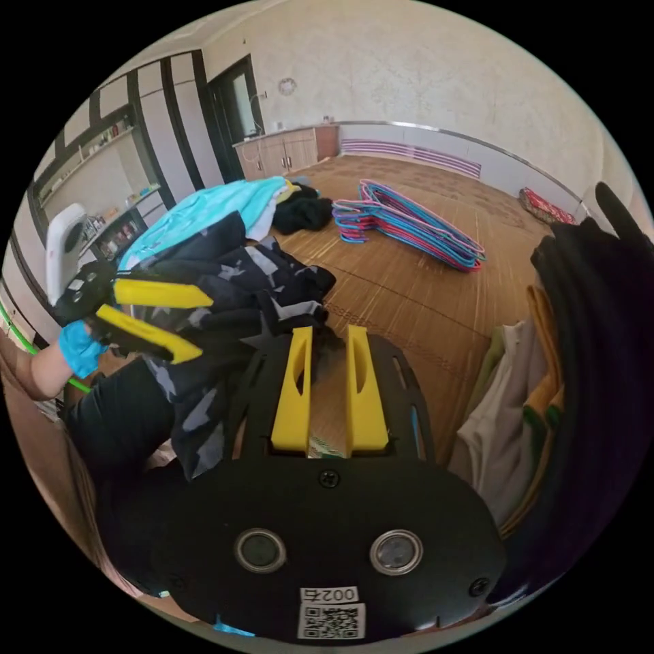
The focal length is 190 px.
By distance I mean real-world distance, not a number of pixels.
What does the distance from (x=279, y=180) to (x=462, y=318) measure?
64.6 centimetres

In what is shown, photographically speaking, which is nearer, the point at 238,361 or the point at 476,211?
the point at 238,361

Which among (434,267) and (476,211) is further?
(476,211)

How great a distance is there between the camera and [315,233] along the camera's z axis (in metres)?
0.467

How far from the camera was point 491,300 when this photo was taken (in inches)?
12.35

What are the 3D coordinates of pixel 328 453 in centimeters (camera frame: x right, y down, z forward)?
(0.0, 14.8, 20.1)

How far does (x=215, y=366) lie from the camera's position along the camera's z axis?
254 millimetres

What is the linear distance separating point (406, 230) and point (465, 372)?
318 millimetres

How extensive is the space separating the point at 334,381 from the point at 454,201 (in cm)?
92.2

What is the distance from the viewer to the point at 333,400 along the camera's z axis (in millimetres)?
238

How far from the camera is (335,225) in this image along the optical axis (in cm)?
48.3

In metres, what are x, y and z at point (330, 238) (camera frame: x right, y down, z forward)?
(0.005, -0.229, 0.446)

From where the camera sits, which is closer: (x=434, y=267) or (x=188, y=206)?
(x=434, y=267)

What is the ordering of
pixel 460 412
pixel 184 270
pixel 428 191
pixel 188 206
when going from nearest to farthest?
pixel 460 412 → pixel 184 270 → pixel 188 206 → pixel 428 191

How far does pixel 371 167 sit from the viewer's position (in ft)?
3.266

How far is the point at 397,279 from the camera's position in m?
0.354

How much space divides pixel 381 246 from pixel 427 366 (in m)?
0.303

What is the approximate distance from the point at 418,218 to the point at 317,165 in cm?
124.3

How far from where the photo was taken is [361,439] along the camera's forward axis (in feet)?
0.197

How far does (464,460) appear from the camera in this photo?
14.6 cm

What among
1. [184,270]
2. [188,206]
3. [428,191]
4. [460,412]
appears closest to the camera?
[460,412]

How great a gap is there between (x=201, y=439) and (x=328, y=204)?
2.016 ft

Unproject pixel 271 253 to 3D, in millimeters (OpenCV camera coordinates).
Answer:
(-128, -171, 393)
